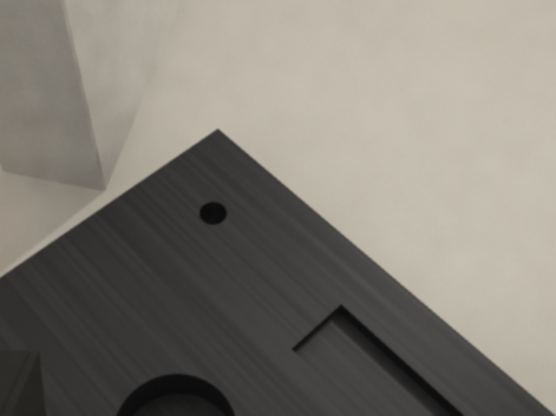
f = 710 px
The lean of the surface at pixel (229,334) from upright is 90°.
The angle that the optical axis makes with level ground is 56°.
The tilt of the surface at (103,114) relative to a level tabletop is 90°.
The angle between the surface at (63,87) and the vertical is 0°.
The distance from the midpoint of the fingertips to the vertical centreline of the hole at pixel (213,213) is 5.1 cm.
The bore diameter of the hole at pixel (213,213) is 0.6 cm.
